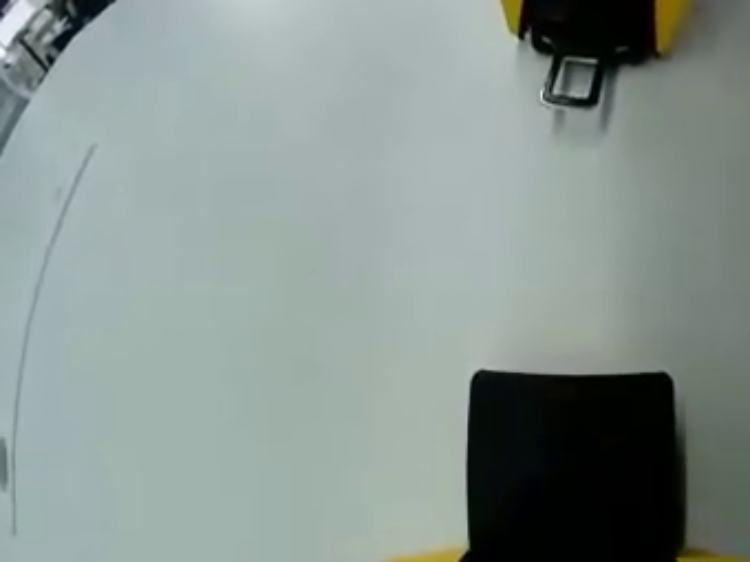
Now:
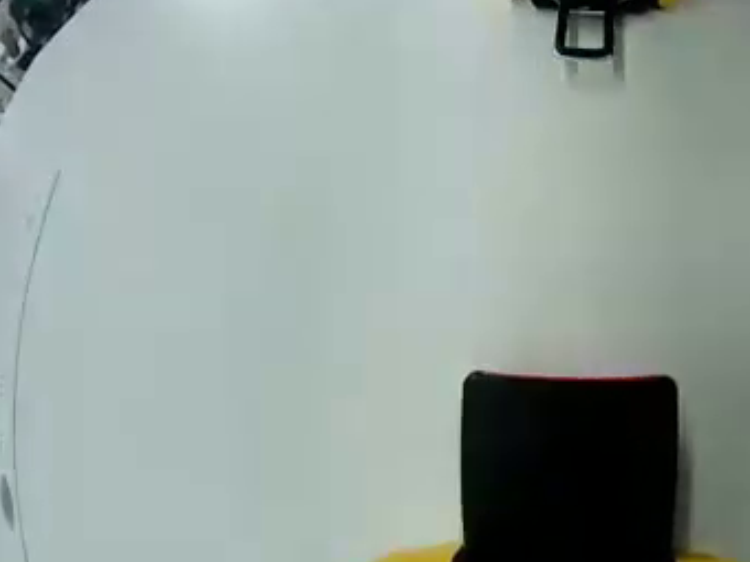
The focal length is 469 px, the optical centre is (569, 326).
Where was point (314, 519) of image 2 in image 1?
[316, 502]
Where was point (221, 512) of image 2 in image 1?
[220, 491]
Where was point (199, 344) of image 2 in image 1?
[215, 324]
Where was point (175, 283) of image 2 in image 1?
[196, 263]
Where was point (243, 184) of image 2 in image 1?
[274, 174]
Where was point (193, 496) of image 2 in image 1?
[192, 474]
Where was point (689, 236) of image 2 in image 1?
[703, 248]
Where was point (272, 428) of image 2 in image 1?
[282, 409]
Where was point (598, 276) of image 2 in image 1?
[616, 280]
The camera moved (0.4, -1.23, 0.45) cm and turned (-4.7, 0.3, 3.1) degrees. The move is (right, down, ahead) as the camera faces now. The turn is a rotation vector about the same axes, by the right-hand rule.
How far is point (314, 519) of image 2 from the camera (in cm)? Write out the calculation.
Match in image 1: (316, 502)
Lens distortion: too large to triangulate
Depth ≈ 12.8 cm
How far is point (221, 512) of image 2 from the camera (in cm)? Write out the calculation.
Match in image 1: (220, 491)
Lens distortion: too large to triangulate
Depth ≈ 12.7 cm
